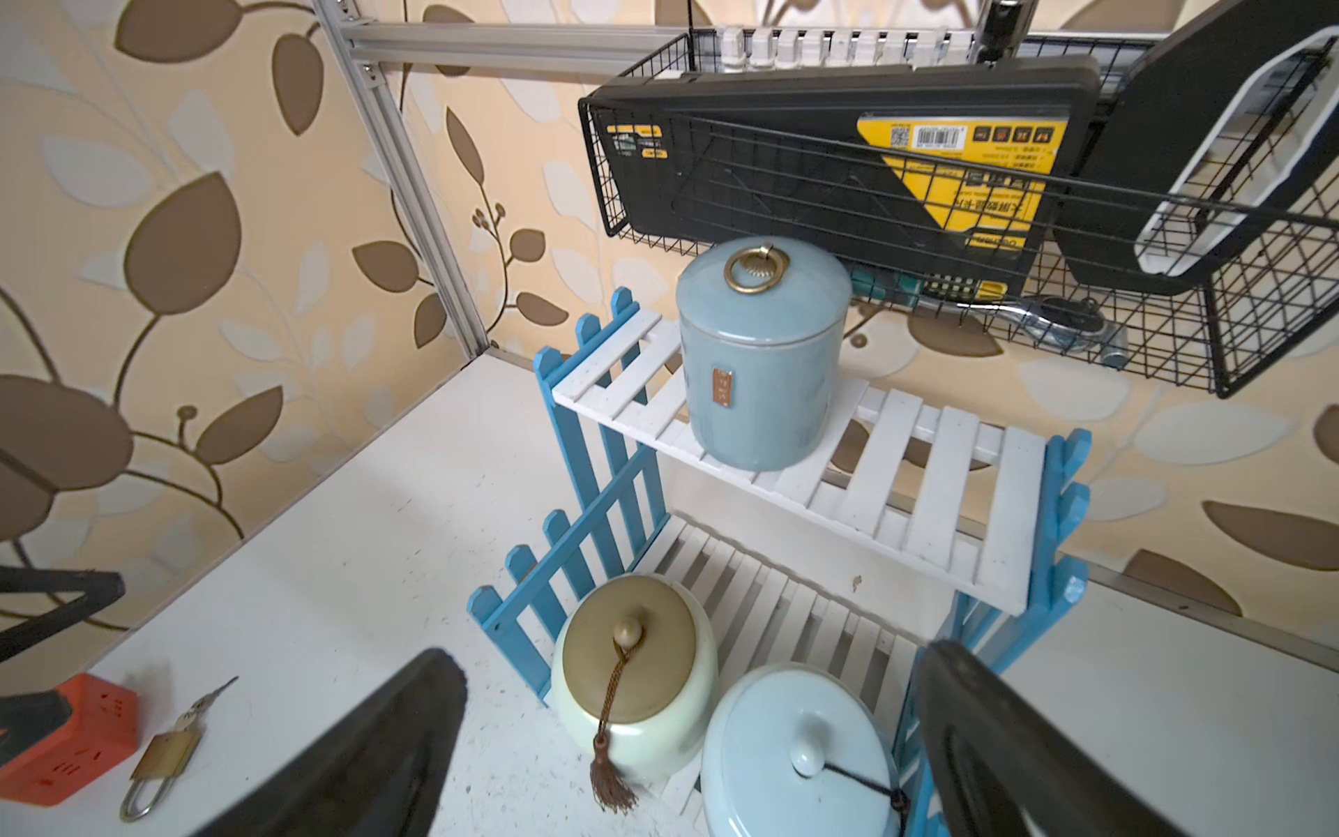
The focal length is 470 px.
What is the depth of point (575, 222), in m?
0.566
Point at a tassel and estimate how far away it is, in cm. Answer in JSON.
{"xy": [616, 797], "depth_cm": 33.2}
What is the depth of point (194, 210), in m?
0.499
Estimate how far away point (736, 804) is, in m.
0.268
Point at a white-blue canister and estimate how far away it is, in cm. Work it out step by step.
Location: (764, 291)
Endpoints: (733, 465), (773, 237)
Span in pixels = sqrt((773 - 733)^2 + (465 - 237)^2) = 231 px
True span: about 10.7 cm
Depth = focal length * true span / span in pixels = 470 * 10.7 / 231 = 21.8 cm
